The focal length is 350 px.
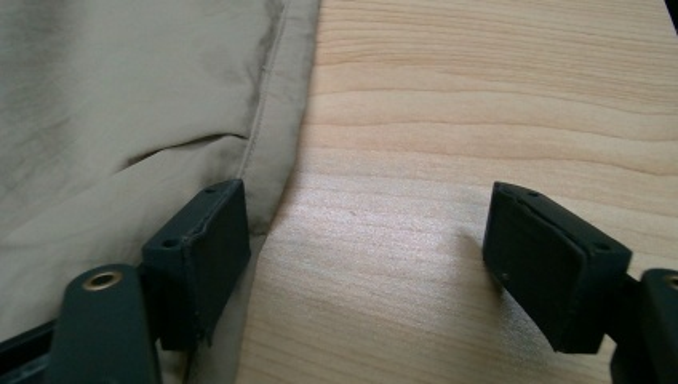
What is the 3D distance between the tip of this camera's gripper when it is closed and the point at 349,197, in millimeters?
7

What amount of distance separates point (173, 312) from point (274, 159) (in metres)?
0.059

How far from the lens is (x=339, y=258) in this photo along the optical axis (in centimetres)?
10.4

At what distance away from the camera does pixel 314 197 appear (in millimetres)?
113

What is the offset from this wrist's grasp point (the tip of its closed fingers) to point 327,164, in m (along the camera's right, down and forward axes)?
(-0.013, -0.016, 0.007)

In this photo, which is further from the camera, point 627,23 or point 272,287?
point 627,23

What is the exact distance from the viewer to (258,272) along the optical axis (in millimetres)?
101

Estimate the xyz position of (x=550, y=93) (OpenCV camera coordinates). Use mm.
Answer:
(83, -38, 135)

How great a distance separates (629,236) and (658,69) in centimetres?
8.3

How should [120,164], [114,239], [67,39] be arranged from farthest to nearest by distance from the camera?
[67,39] > [120,164] > [114,239]

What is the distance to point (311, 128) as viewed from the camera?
0.126 m

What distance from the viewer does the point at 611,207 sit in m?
0.112

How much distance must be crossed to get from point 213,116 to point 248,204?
0.036 metres

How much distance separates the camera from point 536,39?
0.150 meters

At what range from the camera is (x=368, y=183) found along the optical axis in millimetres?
116

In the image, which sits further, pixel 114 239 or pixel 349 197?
pixel 349 197

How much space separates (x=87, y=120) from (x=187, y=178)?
0.065 metres

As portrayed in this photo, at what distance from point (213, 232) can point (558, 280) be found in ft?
0.222

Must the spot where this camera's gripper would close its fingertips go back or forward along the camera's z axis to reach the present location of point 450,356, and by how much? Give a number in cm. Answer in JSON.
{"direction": "back", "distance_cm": 2.1}

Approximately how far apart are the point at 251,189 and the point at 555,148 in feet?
0.347

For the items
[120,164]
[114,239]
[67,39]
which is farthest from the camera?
[67,39]

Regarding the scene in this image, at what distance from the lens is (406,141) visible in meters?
0.124

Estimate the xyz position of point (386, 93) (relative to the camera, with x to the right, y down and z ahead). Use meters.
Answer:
(0.019, -0.038, 0.135)

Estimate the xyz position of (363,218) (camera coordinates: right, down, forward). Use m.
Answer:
(0.008, 0.008, 0.110)

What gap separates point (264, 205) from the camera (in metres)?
0.107

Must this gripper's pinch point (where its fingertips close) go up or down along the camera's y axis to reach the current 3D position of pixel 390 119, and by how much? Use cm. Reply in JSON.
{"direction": "up", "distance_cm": 3.3}

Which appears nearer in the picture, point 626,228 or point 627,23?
point 626,228
